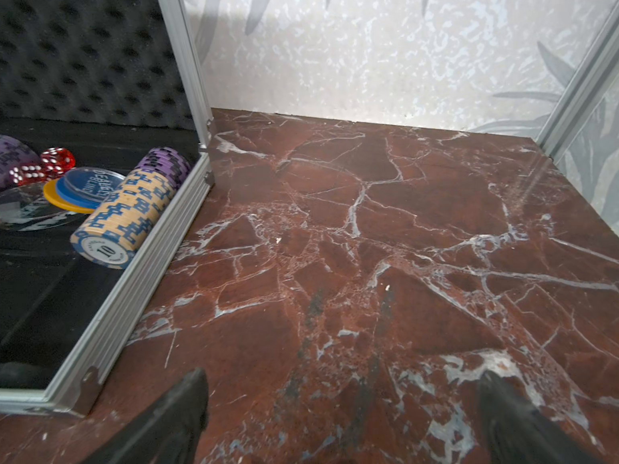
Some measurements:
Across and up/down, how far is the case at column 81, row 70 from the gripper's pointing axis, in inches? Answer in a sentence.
The sideways and vertical offset from the gripper's axis to the case at column 81, row 70 is 8.9 in to the left and 3.8 in up.
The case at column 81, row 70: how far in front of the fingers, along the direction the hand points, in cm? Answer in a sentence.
Ignoring sideways offset, the case at column 81, row 70 is ahead of the fingertips along the gripper's axis by 20.4 cm.
